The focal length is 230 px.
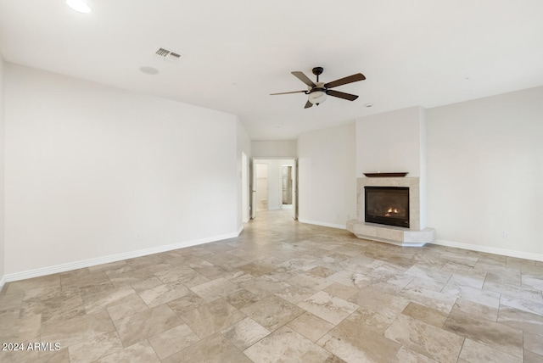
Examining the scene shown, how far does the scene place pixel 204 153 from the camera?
16.4 feet

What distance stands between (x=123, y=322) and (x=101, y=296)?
0.78m

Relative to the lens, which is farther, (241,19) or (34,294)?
(34,294)

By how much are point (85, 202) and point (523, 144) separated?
736 centimetres

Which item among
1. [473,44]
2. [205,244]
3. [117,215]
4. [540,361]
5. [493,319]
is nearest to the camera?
[540,361]

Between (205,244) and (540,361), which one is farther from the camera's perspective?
(205,244)

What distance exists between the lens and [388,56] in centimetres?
290

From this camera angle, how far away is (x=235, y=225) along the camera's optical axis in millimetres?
5555

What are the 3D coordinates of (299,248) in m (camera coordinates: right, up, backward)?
(0.56, -1.34, -4.63)

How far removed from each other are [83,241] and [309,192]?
5.69 meters

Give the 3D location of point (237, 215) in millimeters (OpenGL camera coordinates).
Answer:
(-843, -843, -5789)

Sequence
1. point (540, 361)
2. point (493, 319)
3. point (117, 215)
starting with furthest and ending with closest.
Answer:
point (117, 215), point (493, 319), point (540, 361)

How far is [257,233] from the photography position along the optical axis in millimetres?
5941

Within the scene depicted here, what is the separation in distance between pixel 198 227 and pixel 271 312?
305 centimetres

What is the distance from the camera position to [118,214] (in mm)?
3900

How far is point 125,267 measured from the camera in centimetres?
358

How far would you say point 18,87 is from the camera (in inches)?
123

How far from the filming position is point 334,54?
2.85 meters

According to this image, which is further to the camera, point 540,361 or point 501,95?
point 501,95

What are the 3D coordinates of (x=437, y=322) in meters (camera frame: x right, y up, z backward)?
(1.56, -1.33, -2.17)

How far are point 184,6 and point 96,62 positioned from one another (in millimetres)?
1800

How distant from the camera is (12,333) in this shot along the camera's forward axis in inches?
79.4

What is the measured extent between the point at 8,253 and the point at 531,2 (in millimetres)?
6420
